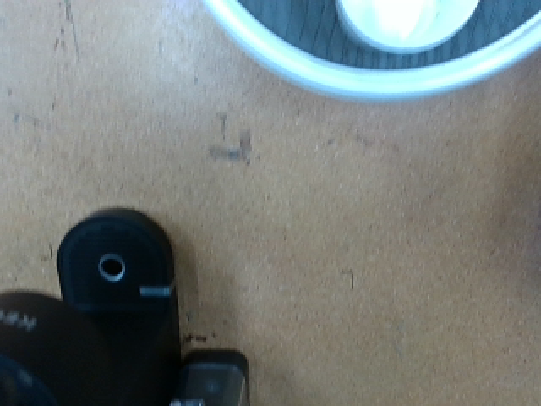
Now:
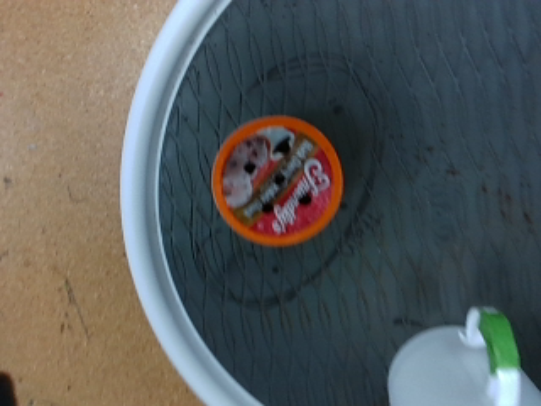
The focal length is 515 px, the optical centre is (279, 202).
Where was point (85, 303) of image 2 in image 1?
[80, 21]
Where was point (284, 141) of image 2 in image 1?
out of view
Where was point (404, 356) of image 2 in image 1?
out of view
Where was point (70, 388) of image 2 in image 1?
[54, 106]
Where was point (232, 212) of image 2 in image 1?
out of view
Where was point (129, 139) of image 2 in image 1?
out of view
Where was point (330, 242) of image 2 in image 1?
out of view
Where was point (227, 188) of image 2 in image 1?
out of view
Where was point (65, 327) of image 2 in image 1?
[59, 43]
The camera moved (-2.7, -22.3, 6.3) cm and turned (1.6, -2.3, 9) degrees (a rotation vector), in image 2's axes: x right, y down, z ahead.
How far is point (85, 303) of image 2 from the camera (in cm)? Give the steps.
Match in image 1: (80, 21)
Lens distortion: small
With the camera's turn undone = (80, 21) rotated by (-1.6, 2.3, -9) degrees = (81, 70)
Shift in y = 70 - 303 = -233 px
Pixels from centre = 70 - 202 = -132 px
Depth = (focal length × move down - pixels from centre × move ahead) / shift = (515 × (-22.3) - (-132) × 6.3) / (-233) = (-11484.5 - (-831.6)) / (-233) = -10652.9 / (-233) = 45.7 cm
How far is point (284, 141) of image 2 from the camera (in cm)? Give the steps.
Match in image 1: out of view, so can't triangulate
Estimated depth ≈ 19.8 cm
